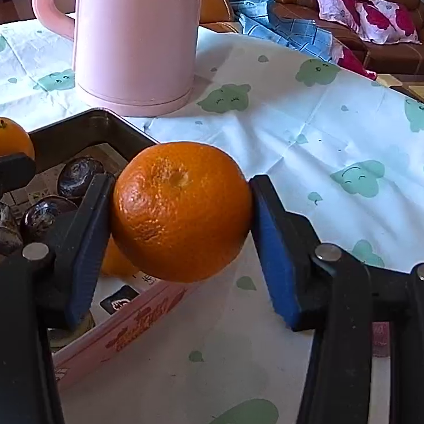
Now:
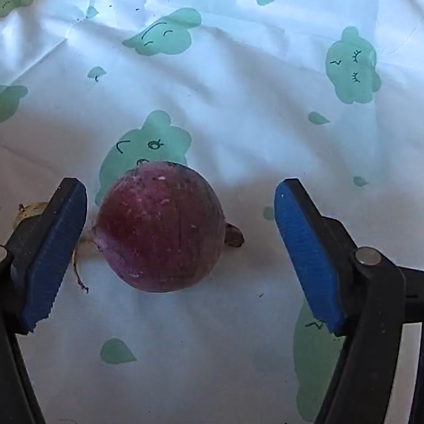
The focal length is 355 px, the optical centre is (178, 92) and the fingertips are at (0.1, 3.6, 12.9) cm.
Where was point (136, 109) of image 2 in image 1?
[349, 235]
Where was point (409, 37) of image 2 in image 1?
out of view
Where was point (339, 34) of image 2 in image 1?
out of view
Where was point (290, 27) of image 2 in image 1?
out of view
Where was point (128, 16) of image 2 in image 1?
[332, 153]
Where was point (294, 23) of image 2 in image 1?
out of view
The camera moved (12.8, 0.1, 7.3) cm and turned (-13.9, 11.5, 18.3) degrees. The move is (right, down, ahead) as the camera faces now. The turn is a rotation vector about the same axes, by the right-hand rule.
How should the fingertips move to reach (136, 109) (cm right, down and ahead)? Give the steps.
Match in image 1: (349, 235)
Lens distortion: too large to triangulate
Depth ≈ 21.2 cm
Right of the camera = (x − centre x) × depth ÷ focal length = (136 − 178) × 21.2 ÷ 355 = -2.5 cm
Down from the camera = (y − centre y) × depth ÷ focal length = (109 − 92) × 21.2 ÷ 355 = 1.0 cm
From the fingertips = (right, down, depth) − fingertips = (-2.5, 1.0, 21.2) − (0.1, 3.6, 12.9) = (-2.6, -2.6, 8.3) cm
Would the fingertips close on that exact spot? no
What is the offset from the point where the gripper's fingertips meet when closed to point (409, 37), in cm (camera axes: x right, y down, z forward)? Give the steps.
Match in image 1: out of view, so can't triangulate
Depth ≈ 22.9 cm
Right of the camera ≈ 17.8 cm
Down from the camera ≈ -4.3 cm
From the fingertips = (right, down, depth) − fingertips = (17.8, -4.3, 22.9) − (0.1, 3.6, 12.9) = (17.7, -7.9, 10.0) cm
Would the fingertips close on that exact spot? no
